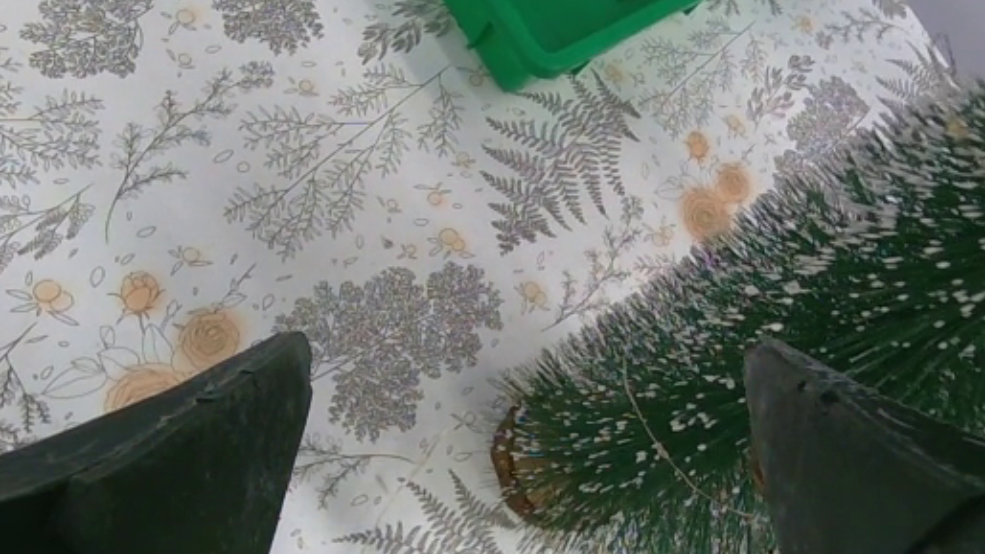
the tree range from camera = 14.6cm.
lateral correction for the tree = Right.
